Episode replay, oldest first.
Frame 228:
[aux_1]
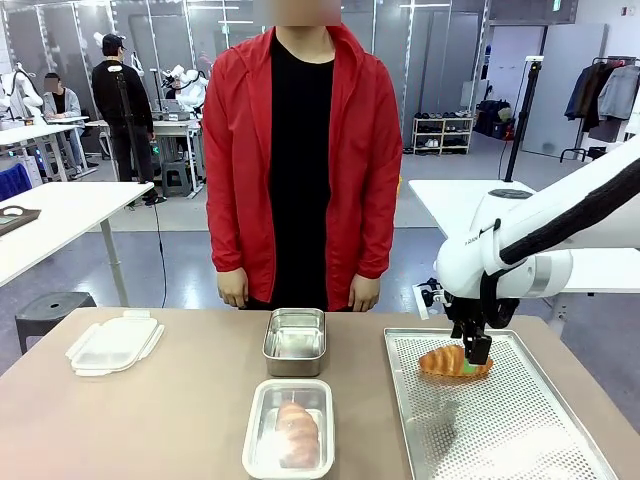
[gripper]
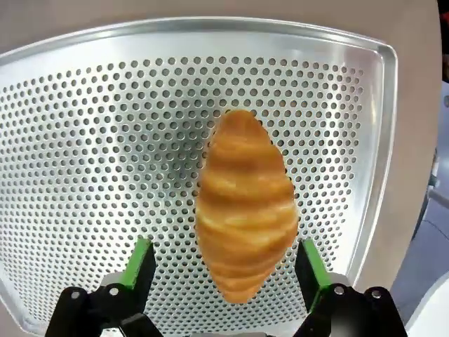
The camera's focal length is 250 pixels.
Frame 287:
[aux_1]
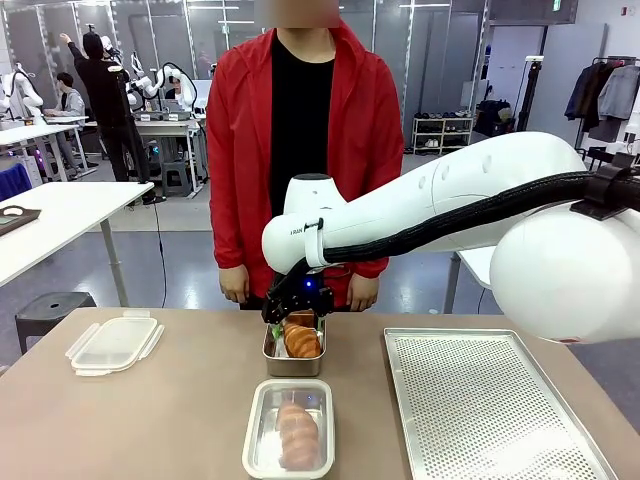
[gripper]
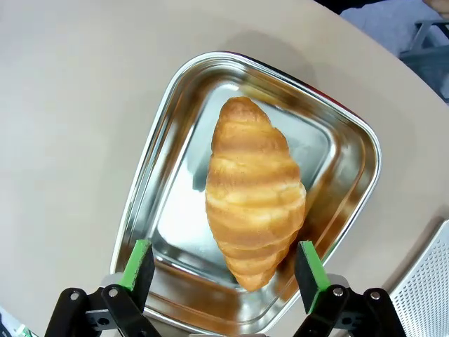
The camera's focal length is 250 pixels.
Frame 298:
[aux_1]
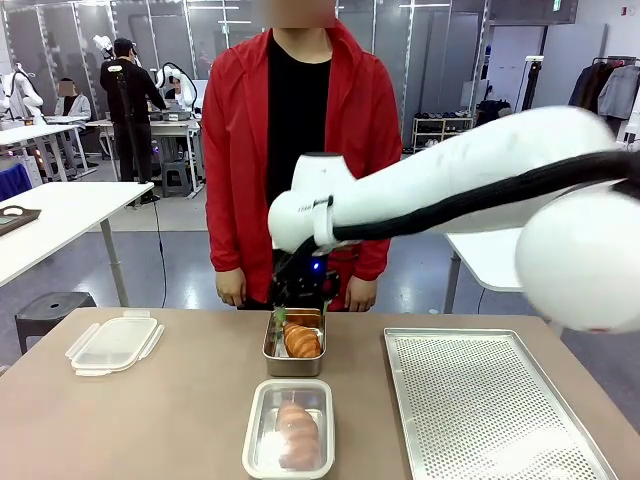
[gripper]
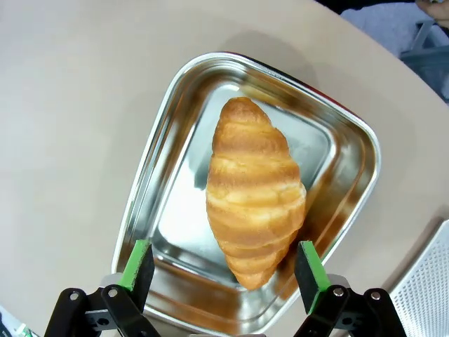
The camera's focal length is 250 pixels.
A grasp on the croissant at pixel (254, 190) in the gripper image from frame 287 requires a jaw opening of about 6.4 cm.
